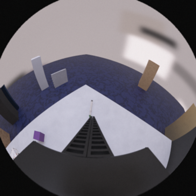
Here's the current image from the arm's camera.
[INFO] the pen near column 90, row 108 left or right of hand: left
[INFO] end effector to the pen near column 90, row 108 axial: 11 cm
